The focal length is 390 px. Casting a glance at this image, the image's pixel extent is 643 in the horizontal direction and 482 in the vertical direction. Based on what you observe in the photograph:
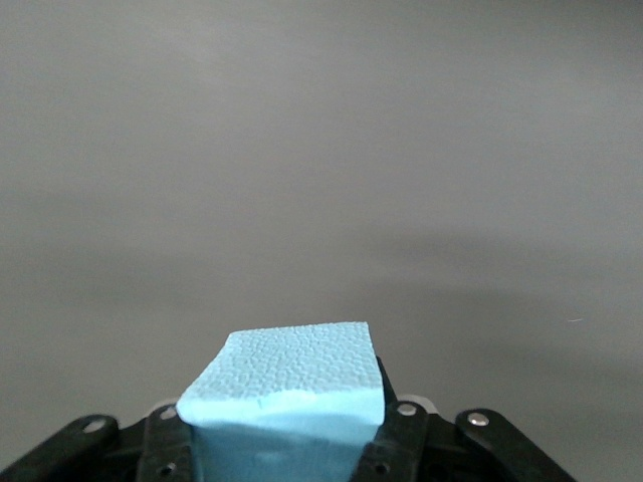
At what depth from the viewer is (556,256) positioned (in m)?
0.435

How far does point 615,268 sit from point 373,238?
0.275m

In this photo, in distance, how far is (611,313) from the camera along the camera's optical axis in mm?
451

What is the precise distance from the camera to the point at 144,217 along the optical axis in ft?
1.480

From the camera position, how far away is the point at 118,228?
0.457 m

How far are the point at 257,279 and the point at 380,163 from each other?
195 millimetres

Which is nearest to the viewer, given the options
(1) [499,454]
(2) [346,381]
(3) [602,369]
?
(1) [499,454]

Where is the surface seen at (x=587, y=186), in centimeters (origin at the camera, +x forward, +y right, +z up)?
(41.2, 28.1, 6.3)

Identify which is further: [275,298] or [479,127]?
[275,298]

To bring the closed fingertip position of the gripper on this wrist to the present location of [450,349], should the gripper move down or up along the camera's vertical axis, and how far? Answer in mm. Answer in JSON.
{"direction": "down", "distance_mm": 65}

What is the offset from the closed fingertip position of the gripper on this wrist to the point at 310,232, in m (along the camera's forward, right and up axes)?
(0.280, -0.005, 0.077)

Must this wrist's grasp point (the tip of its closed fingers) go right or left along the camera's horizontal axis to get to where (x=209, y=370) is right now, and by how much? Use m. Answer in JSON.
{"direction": "left", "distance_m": 0.029}

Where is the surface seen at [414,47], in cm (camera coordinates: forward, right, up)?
(38.6, 9.0, 19.7)

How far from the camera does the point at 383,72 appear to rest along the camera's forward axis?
39.4 cm

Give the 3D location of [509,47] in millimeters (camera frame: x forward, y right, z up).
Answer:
(380, 183, 195)

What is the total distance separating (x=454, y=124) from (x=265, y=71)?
0.203 meters

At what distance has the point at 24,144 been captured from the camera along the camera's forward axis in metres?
0.437

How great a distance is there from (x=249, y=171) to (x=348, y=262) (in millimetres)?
151

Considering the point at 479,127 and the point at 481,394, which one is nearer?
the point at 479,127

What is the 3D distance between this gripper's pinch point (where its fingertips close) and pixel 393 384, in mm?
359

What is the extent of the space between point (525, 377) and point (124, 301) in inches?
19.99

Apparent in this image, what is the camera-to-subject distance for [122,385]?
0.517 m

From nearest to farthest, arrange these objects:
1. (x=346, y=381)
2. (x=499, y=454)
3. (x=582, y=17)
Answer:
(x=499, y=454)
(x=346, y=381)
(x=582, y=17)

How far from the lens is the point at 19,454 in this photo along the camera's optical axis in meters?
0.561

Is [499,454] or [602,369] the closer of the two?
[499,454]

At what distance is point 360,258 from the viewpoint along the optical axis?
0.449 m

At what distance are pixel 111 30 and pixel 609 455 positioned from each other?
0.779 meters
